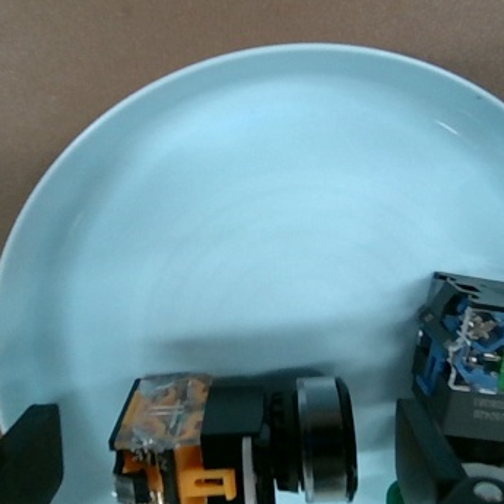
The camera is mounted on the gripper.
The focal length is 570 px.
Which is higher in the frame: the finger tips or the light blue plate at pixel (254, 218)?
the light blue plate at pixel (254, 218)
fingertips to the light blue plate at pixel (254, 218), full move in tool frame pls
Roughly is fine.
1cm right, 6cm up, 1cm forward
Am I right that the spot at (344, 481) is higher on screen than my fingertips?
no
